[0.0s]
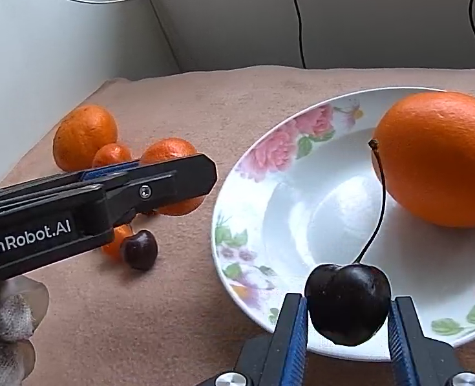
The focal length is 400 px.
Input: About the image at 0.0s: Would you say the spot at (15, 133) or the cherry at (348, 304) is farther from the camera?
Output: The spot at (15, 133)
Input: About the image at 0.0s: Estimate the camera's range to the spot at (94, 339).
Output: 22.3 cm
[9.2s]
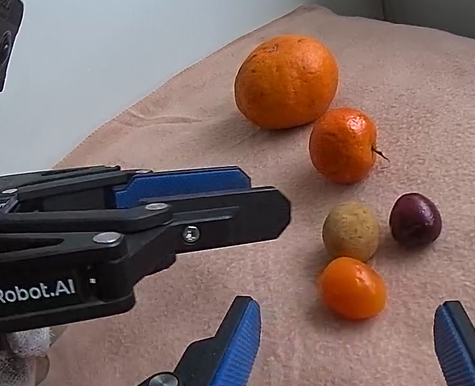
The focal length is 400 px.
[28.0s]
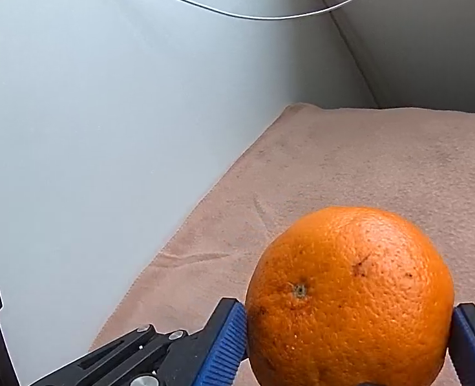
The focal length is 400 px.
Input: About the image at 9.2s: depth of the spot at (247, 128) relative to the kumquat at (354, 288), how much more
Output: 14.2 cm
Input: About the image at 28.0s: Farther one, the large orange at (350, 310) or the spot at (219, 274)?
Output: The spot at (219, 274)
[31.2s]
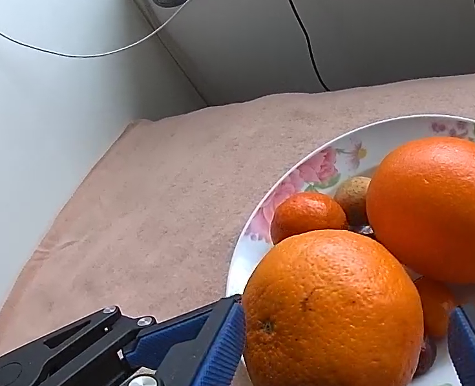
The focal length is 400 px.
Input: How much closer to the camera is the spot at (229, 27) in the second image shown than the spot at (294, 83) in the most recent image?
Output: 15.3 cm
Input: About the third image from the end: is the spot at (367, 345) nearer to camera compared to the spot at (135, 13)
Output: Yep
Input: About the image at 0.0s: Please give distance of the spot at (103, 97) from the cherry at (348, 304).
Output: 50.4 cm
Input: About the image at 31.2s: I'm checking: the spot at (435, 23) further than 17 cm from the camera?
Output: Yep
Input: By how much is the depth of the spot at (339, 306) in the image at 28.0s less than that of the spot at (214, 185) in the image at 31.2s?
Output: 25.4 cm
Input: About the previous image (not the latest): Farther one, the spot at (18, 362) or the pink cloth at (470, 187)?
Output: The spot at (18, 362)
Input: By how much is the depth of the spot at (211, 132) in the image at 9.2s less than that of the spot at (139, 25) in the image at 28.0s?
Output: 6.7 cm
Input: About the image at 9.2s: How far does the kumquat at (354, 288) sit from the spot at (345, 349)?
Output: 2.6 cm
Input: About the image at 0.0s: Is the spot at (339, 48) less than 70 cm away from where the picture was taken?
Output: Yep
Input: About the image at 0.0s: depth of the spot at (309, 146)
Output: 24.4 cm
